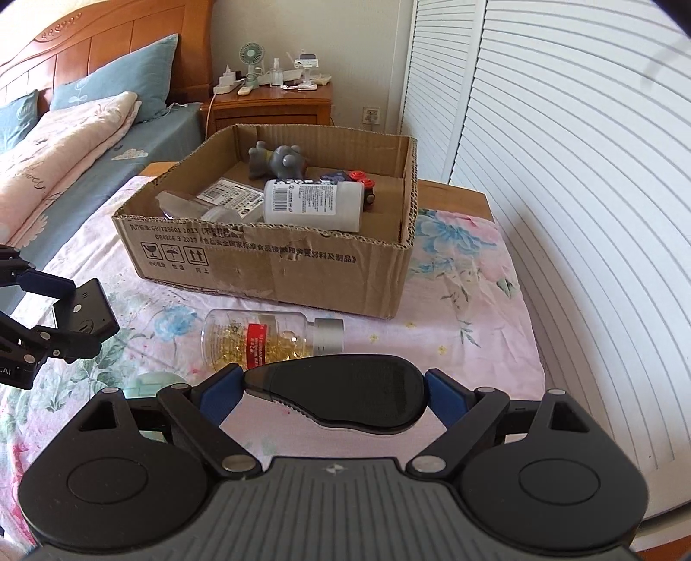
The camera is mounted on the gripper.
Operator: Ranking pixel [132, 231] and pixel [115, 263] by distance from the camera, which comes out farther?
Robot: Of pixel [132, 231] and pixel [115, 263], the one sitting further away is pixel [115, 263].
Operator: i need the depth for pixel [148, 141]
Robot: Pixel [148, 141] appears at a camera distance of 780 mm.
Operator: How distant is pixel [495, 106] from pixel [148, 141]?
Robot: The estimated distance from pixel [495, 106] to pixel [148, 141] is 931 mm.
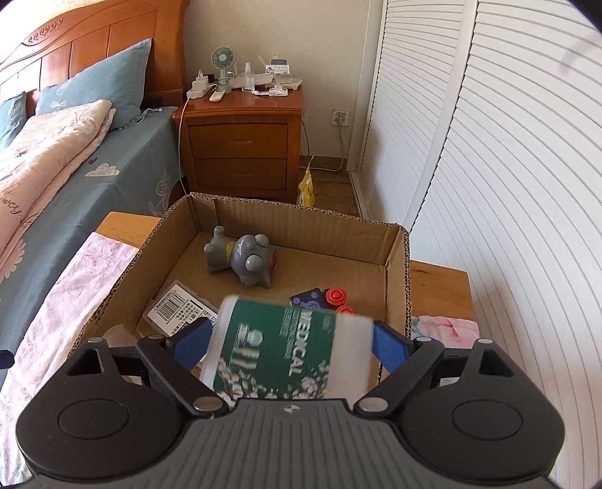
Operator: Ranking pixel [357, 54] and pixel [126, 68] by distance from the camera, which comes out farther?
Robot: Of pixel [357, 54] and pixel [126, 68], the one sitting further away is pixel [357, 54].
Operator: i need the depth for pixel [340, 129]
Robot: Pixel [340, 129] appears at a camera distance of 1303 mm.
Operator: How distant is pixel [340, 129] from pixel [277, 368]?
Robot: The estimated distance from pixel [340, 129] to pixel [277, 368] is 1406 mm.
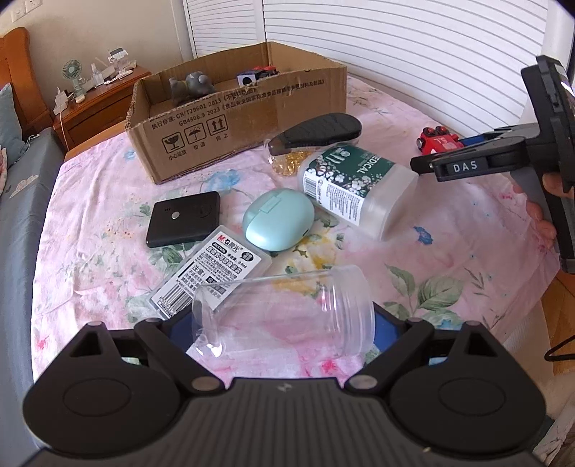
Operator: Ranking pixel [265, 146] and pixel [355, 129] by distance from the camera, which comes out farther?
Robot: Of pixel [265, 146] and pixel [355, 129], the one sitting further away is pixel [265, 146].
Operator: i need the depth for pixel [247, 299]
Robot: Pixel [247, 299] appears at a camera distance of 124 mm.
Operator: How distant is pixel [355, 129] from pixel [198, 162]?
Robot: The estimated distance from pixel [355, 129] to pixel [198, 162] is 165 mm.
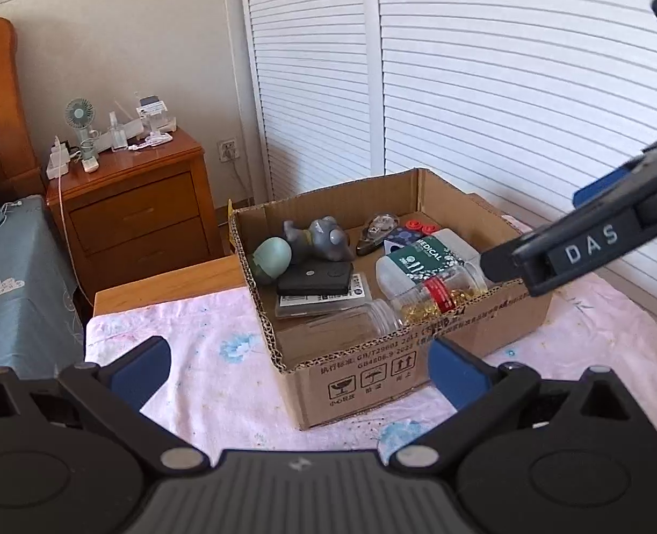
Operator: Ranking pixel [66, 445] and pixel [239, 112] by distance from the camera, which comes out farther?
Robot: Of pixel [66, 445] and pixel [239, 112], the one sitting further away is pixel [239, 112].
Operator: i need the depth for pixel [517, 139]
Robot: Pixel [517, 139] appears at a camera distance of 568 mm.
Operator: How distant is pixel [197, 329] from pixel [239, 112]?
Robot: The estimated distance from pixel [197, 329] to pixel [239, 112] is 1284 mm.
